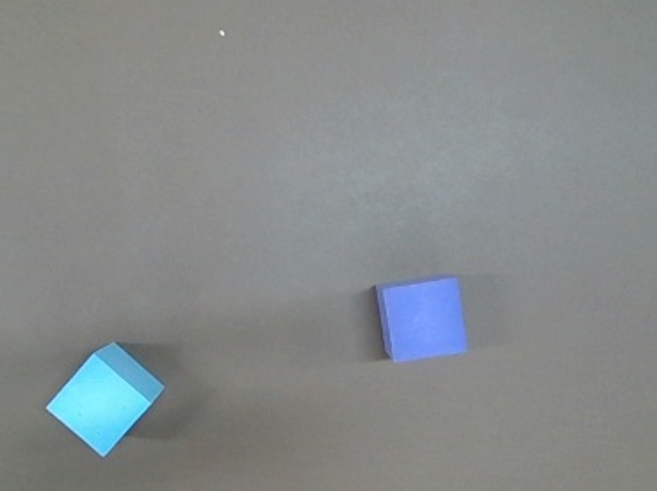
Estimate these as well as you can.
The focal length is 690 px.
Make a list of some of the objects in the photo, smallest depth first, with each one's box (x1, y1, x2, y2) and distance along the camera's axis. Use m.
1. purple blue cube: [376, 276, 468, 361], 0.538 m
2. light blue cube: [46, 343, 164, 457], 0.543 m

